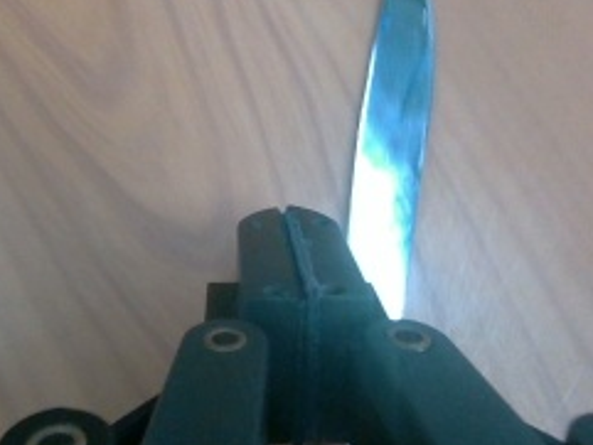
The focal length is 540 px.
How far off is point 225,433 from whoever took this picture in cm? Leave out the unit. 5.4
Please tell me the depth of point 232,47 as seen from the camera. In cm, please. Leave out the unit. 13.2
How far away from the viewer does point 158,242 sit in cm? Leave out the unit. 12.3
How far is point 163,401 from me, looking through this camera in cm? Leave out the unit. 5.8
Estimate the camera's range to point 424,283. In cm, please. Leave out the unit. 12.4
